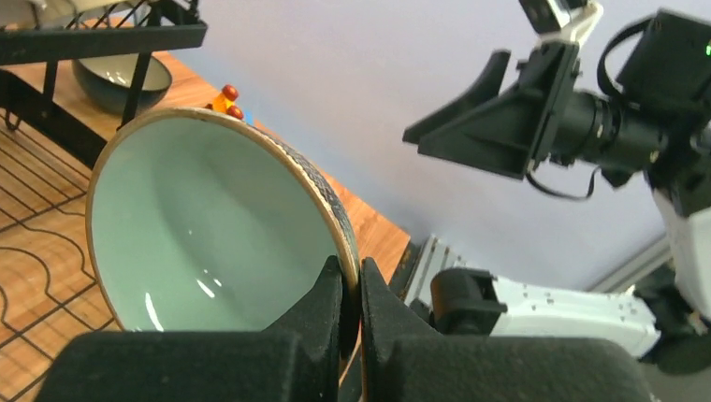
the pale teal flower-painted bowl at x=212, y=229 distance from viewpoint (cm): 17.8
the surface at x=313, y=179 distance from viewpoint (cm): 12.1
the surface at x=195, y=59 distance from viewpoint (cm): 83.2
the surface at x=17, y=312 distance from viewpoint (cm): 32.9
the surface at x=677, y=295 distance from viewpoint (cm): 47.5
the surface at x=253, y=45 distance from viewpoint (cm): 78.3
